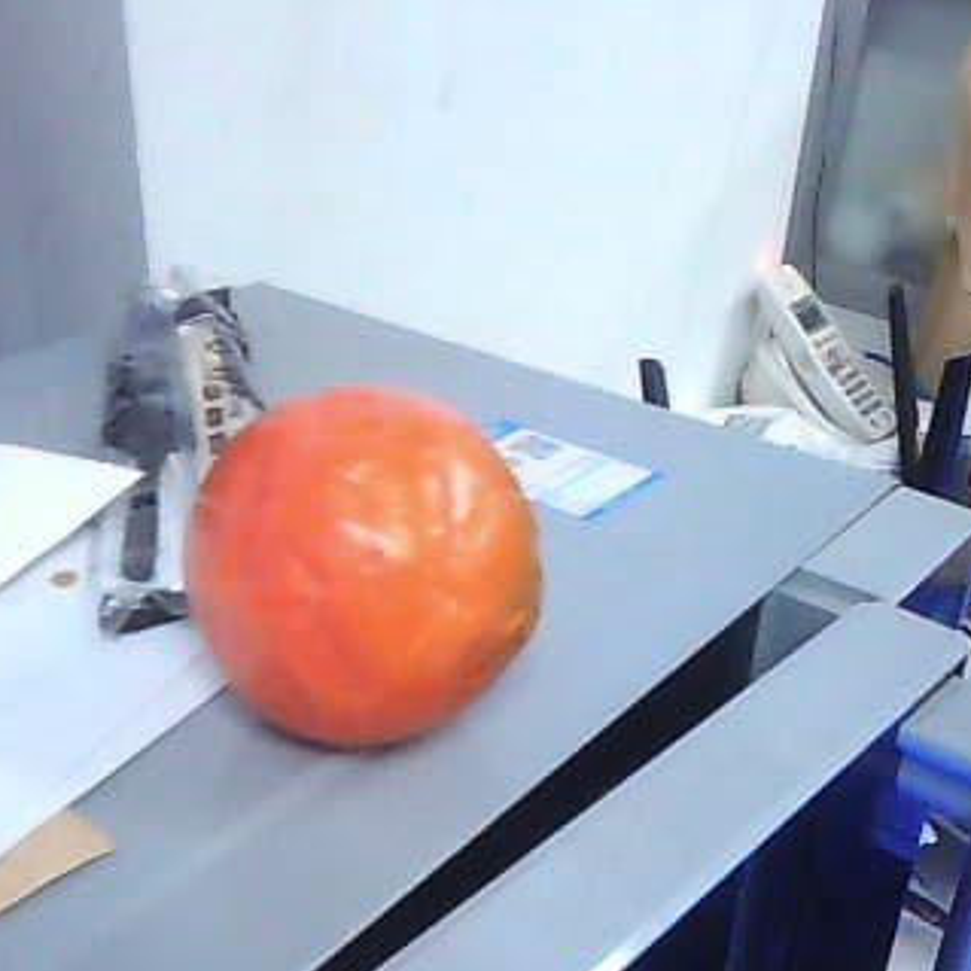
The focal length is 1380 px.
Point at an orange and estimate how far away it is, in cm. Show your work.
Pixel: (360, 531)
Edges: (235, 688), (484, 439)
Size in pixels = sqrt((484 - 235)^2 + (688 - 439)^2) = 352 px
Actual size: about 7.5 cm
Distance from the camera = focal length * actual size / size in pixels = 1380 * 7.5 / 352 = 29.4 cm
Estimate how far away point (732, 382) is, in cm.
111.2
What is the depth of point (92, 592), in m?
0.359
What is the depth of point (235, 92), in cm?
64.8
